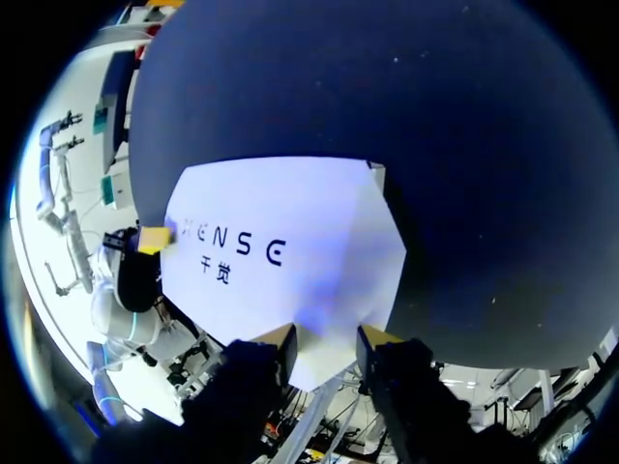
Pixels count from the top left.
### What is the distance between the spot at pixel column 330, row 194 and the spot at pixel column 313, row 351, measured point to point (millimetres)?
They're about 91 mm apart.

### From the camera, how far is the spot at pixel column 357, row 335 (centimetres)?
Looks like 10.6 cm.

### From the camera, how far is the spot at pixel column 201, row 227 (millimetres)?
I'd say 153 mm.

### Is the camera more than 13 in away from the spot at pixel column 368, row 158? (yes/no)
no

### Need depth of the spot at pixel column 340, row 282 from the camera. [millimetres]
About 104 mm.

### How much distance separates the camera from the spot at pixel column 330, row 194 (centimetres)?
About 10.8 cm from the camera.

